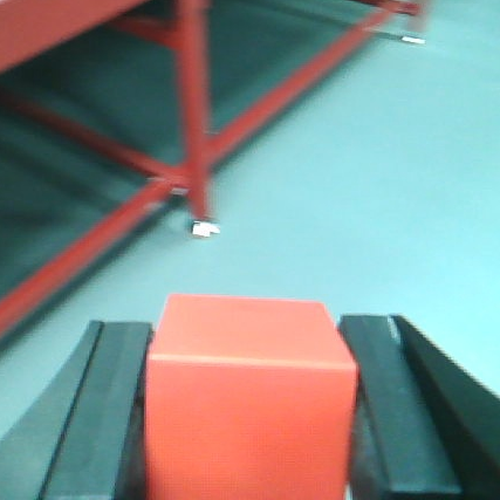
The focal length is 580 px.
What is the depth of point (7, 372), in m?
1.23
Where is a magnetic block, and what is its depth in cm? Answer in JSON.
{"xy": [251, 377], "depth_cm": 9.8}
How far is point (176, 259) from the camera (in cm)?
144.6
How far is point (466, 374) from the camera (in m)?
0.10
